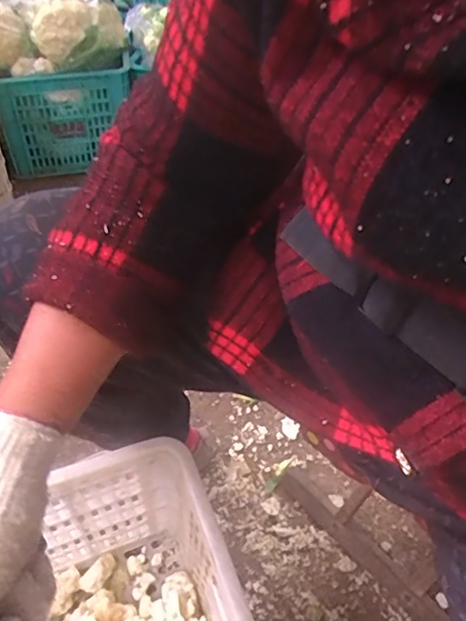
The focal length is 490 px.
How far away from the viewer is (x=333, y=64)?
18.1 centimetres

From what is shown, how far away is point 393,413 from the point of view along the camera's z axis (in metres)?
0.252

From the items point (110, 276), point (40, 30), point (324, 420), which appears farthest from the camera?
point (40, 30)

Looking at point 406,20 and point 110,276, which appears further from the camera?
point 110,276

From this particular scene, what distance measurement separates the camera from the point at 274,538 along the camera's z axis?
28.25 inches

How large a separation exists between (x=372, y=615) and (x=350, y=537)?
9.3cm

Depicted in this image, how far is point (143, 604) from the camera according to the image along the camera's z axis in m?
0.628

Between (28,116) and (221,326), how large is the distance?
101.0 cm

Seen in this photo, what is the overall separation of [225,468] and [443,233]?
2.215 ft

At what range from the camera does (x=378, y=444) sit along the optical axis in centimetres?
30.9

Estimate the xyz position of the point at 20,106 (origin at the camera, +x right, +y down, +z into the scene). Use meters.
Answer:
(-0.502, -0.482, 1.097)

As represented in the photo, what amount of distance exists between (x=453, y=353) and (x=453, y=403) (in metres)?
0.028

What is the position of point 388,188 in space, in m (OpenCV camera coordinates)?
(0.054, -0.042, 0.170)

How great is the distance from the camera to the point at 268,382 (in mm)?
358

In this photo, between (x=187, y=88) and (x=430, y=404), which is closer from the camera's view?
(x=430, y=404)

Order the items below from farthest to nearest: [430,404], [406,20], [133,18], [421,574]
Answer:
[133,18] → [421,574] → [430,404] → [406,20]

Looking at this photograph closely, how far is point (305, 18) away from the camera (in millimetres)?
175

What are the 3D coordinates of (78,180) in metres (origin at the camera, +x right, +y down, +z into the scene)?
(-0.427, -0.360, 1.306)

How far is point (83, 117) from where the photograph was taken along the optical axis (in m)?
1.186

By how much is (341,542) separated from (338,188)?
0.661 m

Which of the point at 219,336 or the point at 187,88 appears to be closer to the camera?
the point at 187,88

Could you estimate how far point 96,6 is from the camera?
3.570 feet
